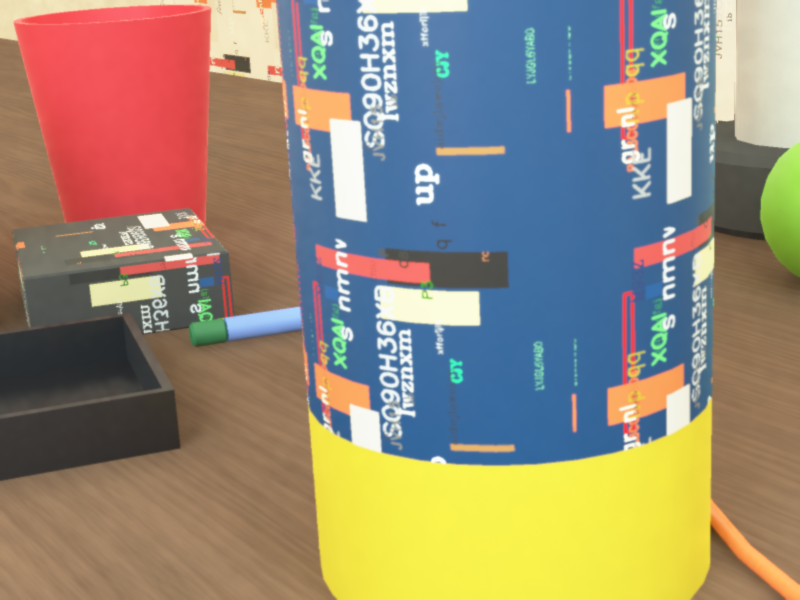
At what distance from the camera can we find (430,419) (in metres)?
0.260

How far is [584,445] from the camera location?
25.9 cm

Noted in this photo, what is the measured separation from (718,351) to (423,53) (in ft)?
0.737

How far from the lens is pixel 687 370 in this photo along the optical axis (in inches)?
10.62

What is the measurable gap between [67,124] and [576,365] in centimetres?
35.8

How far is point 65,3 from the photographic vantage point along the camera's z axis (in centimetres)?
406.4

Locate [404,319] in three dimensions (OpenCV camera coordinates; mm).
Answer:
(1, 4, 256)

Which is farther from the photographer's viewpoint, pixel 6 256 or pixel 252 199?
pixel 252 199

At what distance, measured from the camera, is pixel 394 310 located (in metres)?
0.256

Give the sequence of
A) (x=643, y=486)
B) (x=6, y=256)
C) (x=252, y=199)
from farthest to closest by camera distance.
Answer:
(x=252, y=199), (x=6, y=256), (x=643, y=486)

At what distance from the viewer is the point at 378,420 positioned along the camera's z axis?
266 mm

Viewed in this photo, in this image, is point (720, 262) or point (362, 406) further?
point (720, 262)

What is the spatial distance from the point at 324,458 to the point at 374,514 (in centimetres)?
1.9

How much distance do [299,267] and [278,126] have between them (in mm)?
634

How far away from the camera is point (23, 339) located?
436mm

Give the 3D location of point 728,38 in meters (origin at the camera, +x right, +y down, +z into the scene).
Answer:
(0.258, -0.205, 1.071)

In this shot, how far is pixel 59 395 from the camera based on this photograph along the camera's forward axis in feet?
1.372
